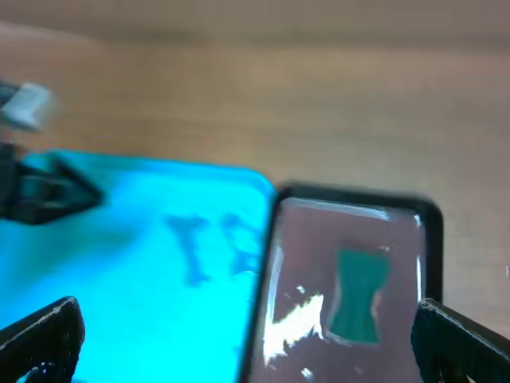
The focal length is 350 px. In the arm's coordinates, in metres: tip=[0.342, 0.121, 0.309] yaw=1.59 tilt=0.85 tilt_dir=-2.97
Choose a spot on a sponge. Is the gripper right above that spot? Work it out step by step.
Sponge: pixel (360, 293)
Spot straight below the gripper: (296, 333)
Error right in the image ~ 0.071 m
Error up in the image ~ 0.041 m
Image right, in the arm's axes = (cos(yaw), sin(yaw)) = (cos(1.59), sin(1.59)) = (-0.019, 1.000)
Image up, in the arm's axes = (-sin(yaw), cos(yaw)) = (-1.000, -0.019)
Move = error right * image right + error up * image up = 0.071 * (-0.019, 1.000) + 0.041 * (-1.000, -0.019) = (-0.042, 0.070) m
Target = tip + move = (0.342, 0.121) + (-0.042, 0.070) = (0.300, 0.191) m
Length of the move = sqrt((-0.042)**2 + 0.070**2) = 0.082 m
Lined up (within 0.02 m)? 0.082 >= 0.02, so no
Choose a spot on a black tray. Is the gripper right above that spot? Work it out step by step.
Black tray: pixel (249, 340)
Spot straight below the gripper: (296, 333)
Error right in the image ~ -0.054 m
Error up in the image ~ -0.008 m
Image right, in the arm's axes = (cos(yaw), sin(yaw)) = (cos(1.59), sin(1.59)) = (-0.019, 1.000)
Image up, in the arm's axes = (-sin(yaw), cos(yaw)) = (-1.000, -0.019)
Move = error right * image right + error up * image up = -0.054 * (-0.019, 1.000) + (-0.008) * (-1.000, -0.019) = (0.009, -0.054) m
Target = tip + move = (0.342, 0.121) + (0.009, -0.054) = (0.351, 0.067) m
Length of the move = sqrt(0.009**2 + (-0.054)**2) = 0.055 m
Lined up (within 0.02 m)? 0.055 >= 0.02, so no
